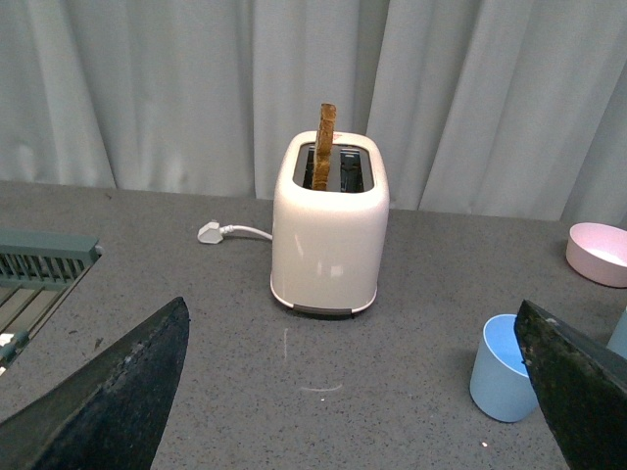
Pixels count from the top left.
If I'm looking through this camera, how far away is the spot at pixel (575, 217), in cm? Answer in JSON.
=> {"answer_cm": 73.7}
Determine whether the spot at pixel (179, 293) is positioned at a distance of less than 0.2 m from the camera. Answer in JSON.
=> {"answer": false}
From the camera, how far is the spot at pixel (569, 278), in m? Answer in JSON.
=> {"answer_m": 0.593}
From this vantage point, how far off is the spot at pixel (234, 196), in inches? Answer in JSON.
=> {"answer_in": 29.7}
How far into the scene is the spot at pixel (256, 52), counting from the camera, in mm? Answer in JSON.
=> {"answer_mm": 595}
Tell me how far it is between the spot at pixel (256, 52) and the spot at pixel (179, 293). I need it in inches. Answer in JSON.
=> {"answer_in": 14.9}
